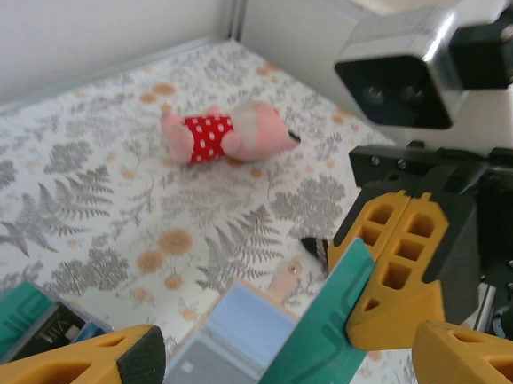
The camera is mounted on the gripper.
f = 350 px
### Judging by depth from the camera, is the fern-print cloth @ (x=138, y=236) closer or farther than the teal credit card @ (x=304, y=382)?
farther

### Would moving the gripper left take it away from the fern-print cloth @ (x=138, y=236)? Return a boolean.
False

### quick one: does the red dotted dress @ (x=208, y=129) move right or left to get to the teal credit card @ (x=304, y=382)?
right

